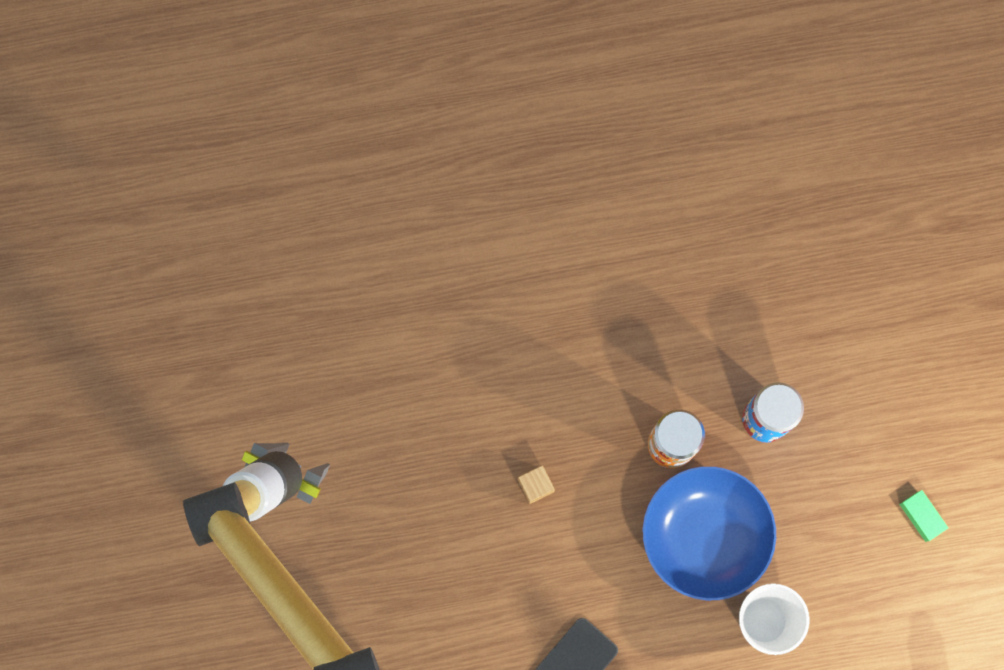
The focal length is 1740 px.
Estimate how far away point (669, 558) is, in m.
2.369
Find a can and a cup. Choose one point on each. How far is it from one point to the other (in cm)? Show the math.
Can: at (676, 438), depth ≈ 228.7 cm
Cup: at (774, 619), depth ≈ 236.2 cm
Difference in the image plane ≈ 28.6 cm
Depth difference = 236.2 − 228.7 = 7.5 cm
Total distance = √(difference in the image plane² + depth difference²) = √(28.6² + 7.5²) = 29.6 cm
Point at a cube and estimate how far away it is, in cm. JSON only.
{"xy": [536, 484], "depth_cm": 236.1}
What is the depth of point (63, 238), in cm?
246.2
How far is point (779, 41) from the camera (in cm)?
251.4
